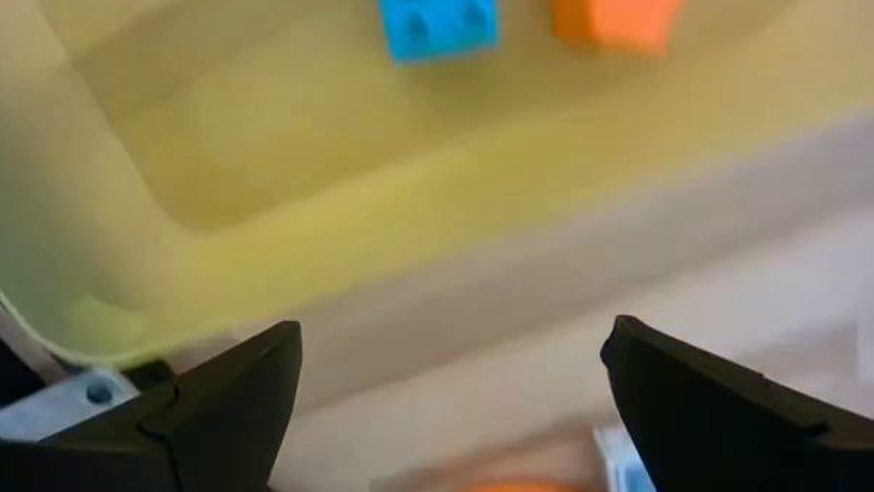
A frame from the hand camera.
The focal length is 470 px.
**Question:** Tell me the horizontal and vertical moves to align the end effector with the orange dotted die at (609,18). (Unit: inches) Just the number. Count left and down as positive.
**Answer:** [-1.7, -2.8]

**Question:** Quick sanity check: is the small light-blue block at (441,19) closer than 2 inches to the end effector tips? Return a boolean.
**Answer:** False

**Question:** How far forward must the end effector still travel before its fingertips draw level with the orange dotted die at (609,18), in inches? Just the number.
**Answer:** 1.6

